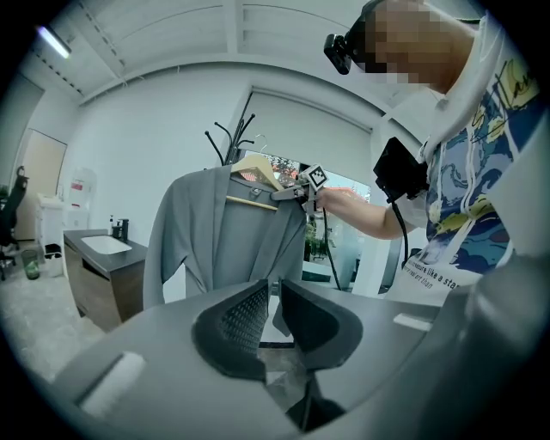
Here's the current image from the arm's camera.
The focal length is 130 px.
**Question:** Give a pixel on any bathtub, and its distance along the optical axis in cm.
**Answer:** I can't see the bathtub here.

**Question:** Checking: how far is the garment at (x=215, y=241) from my camera right now? No need to be exact. Reply in plain English.
**Answer:** The estimated depth of the garment at (x=215, y=241) from the camera is 34cm.

**Question:** 41cm — is point (x=176, y=132) closer than that to the camera? (yes/no)
**Answer:** No

**Question:** Which one is closer to the lens, point (x=224, y=225) or point (x=368, y=263), in this image? Reply in plain English.
**Answer:** Of point (x=224, y=225) and point (x=368, y=263), the shallower in depth is point (x=224, y=225).

